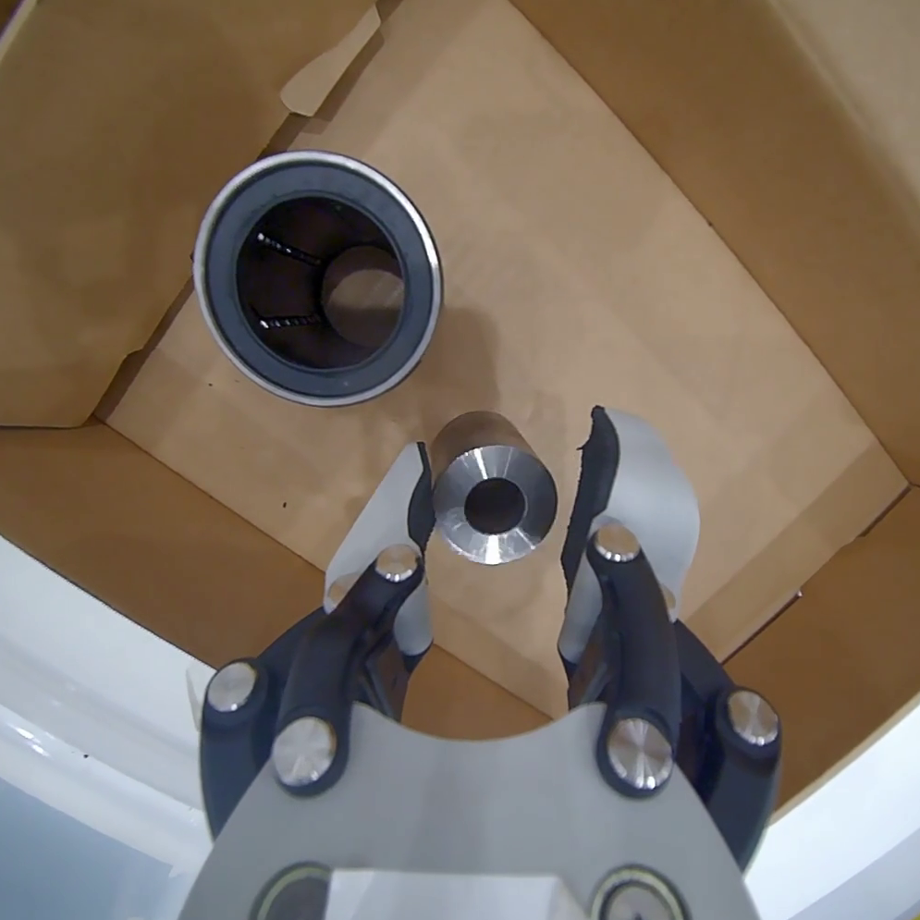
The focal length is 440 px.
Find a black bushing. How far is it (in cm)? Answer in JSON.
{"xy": [292, 220], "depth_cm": 9.8}
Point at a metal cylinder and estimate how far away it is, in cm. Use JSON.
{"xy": [494, 491], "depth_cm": 12.4}
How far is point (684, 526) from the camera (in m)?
0.091
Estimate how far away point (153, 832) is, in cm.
22.7
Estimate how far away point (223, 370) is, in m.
0.159
